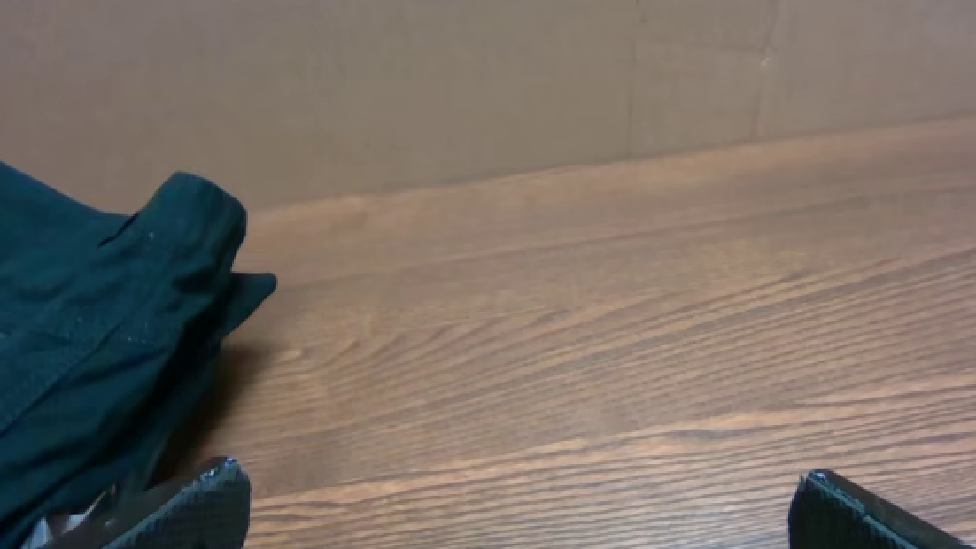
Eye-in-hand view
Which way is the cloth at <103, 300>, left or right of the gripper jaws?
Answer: left
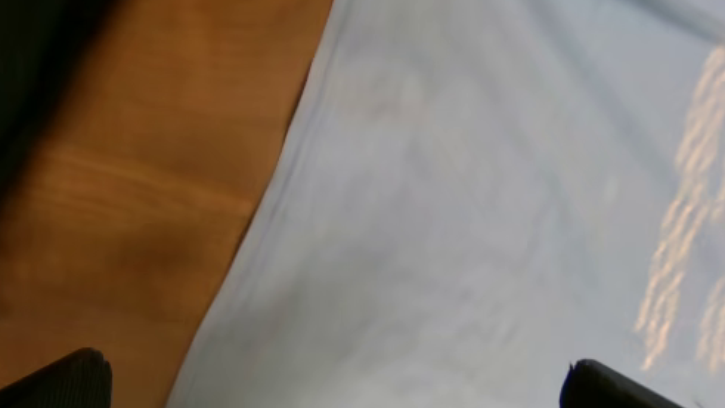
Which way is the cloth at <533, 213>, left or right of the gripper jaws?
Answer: right
